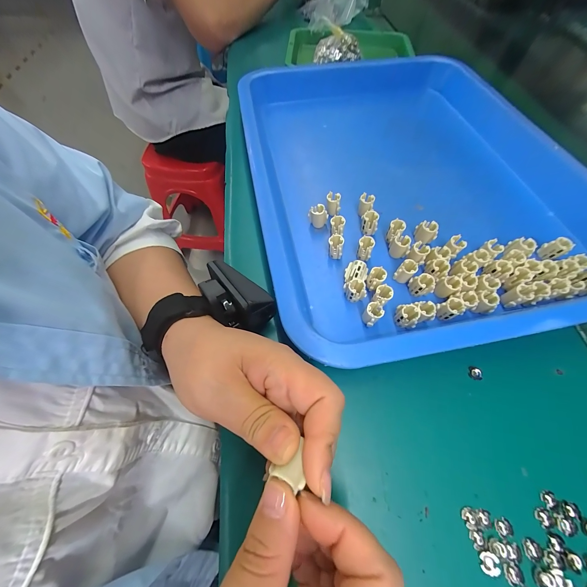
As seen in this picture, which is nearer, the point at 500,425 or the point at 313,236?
the point at 500,425

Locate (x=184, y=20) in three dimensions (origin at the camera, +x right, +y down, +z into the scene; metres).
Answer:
(-0.214, -0.538, 0.505)

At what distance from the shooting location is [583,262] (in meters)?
0.228

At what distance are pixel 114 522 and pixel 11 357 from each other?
5.36 inches

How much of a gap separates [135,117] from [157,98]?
0.089m

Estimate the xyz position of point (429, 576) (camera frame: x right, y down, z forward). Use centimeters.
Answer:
(8.0, 16.6, 15.1)

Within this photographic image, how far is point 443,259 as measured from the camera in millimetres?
225

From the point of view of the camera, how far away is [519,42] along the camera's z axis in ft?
2.163

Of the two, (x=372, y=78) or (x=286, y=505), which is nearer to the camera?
(x=286, y=505)

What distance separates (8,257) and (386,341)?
8.88 inches

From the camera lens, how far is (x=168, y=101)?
685 mm

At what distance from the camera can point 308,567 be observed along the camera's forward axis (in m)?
0.124

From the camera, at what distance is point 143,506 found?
0.670 ft

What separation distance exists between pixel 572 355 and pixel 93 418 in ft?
1.177

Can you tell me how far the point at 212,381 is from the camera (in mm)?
132

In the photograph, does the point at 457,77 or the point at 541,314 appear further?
the point at 457,77

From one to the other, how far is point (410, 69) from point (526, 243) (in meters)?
0.322

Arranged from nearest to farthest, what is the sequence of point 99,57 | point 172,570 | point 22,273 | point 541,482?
point 22,273
point 541,482
point 172,570
point 99,57

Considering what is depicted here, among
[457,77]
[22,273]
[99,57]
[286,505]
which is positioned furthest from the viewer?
[99,57]

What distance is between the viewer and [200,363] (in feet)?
0.451

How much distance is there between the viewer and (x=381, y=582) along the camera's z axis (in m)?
0.089

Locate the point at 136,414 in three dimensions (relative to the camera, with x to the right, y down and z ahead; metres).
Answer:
(-0.113, 0.087, 0.184)

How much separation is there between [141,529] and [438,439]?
0.773 ft
